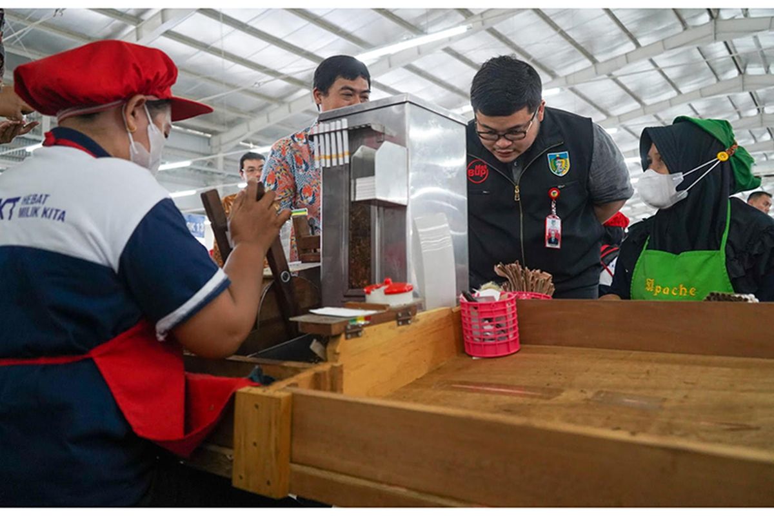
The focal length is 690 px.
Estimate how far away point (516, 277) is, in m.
1.560
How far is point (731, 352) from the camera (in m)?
1.265
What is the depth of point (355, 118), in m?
1.337
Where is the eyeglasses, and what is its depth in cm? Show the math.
Position in the image: (507, 134)
Endpoints: (478, 137), (531, 127)
Size in the image = sqrt((531 - 478)^2 + (137 - 127)^2) = 54 px
Physical size ≈ 13.2 cm
Distance from the camera = focal length * physical size / size in the image = 690 * 13.2 / 54 = 168.7 cm
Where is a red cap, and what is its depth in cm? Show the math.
Position in the image: (100, 80)
Endpoints: (13, 78), (211, 108)
Size in the image = sqrt((211 - 13)^2 + (108 - 78)^2) = 200 px
Physical size ≈ 30.9 cm
Distance from the camera = focal length * physical size / size in the image = 690 * 30.9 / 200 = 106.6 cm
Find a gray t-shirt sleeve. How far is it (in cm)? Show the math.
Position in the image: (607, 170)
Endpoints: (600, 125), (612, 201)
Size in the image = sqrt((612 - 600)^2 + (201 - 125)^2) = 77 px
Physical size ≈ 19.8 cm
Distance from the camera = focal length * physical size / size in the image = 690 * 19.8 / 77 = 177.4 cm
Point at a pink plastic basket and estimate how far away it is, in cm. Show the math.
Position in the image: (493, 324)
Endpoints: (465, 347), (536, 292)
Size in the image = sqrt((536 - 465)^2 + (347 - 292)^2) = 90 px
Physical size ≈ 17.4 cm
Distance from the camera = focal length * physical size / size in the image = 690 * 17.4 / 90 = 133.4 cm
